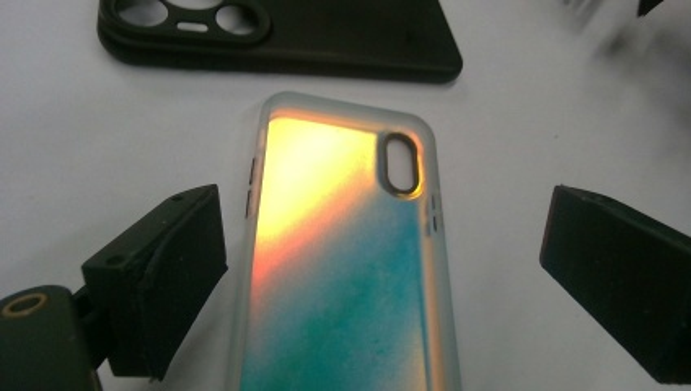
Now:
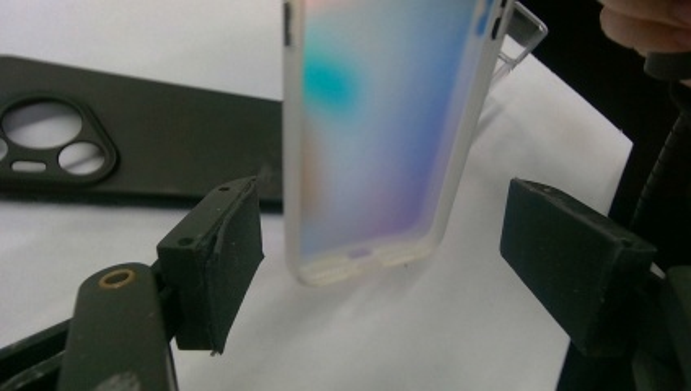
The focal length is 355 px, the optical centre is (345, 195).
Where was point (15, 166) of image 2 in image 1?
[180, 27]
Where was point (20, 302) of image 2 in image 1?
[215, 161]
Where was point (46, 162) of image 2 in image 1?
[206, 23]
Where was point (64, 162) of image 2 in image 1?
[222, 23]
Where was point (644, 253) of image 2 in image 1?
on the gripper
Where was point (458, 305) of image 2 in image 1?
[613, 176]
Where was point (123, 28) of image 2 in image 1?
out of view
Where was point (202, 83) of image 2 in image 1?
out of view
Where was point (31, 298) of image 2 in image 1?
[224, 159]
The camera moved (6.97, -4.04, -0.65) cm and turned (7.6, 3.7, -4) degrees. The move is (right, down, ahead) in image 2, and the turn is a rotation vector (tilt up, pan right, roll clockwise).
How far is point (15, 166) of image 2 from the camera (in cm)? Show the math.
Same point in image 1: (180, 27)
Lens distortion: small
Corrected for the turn = (180, 27) rotated by (-7.6, -3.7, 4) degrees = (172, 66)
Shift in x = 172 − 15 = 157 px
Pixels from centre = 172 − 345 = -173 px
Depth = (focal length × move right − pixels from centre × move ahead) / shift = (355 × 6.97 − (-173) × (-0.65)) / 157 = (2474.35 − 112.45) / 157 = 2361.9 / 157 = 15.0 cm
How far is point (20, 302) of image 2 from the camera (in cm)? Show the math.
Same point in image 1: (215, 161)
Lens distortion: small
Corrected for the turn = (215, 161) rotated by (-7.6, -3.7, 4) degrees = (190, 198)
Shift in x = 190 − 20 = 170 px
Pixels from centre = 190 − 345 = -155 px
Depth = (focal length × move right − pixels from centre × move ahead) / shift = (355 × 6.97 − (-155) × (-0.65)) / 170 = (2474.35 − 100.75) / 170 = 2373.6 / 170 = 14.0 cm
